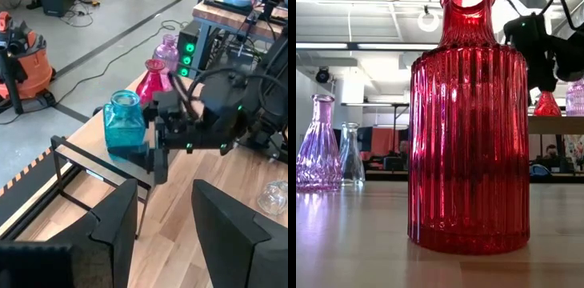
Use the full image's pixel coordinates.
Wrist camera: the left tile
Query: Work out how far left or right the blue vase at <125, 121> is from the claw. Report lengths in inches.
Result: left 1.7in
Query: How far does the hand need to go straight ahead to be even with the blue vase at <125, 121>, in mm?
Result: 314mm
